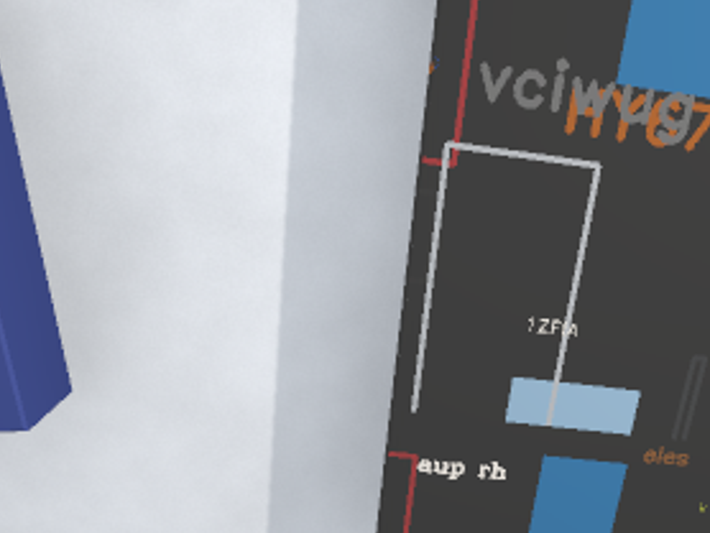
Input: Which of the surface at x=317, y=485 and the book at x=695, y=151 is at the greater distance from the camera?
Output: surface at x=317, y=485
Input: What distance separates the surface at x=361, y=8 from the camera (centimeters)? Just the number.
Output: 20.8
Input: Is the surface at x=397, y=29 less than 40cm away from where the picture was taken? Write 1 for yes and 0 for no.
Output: 1
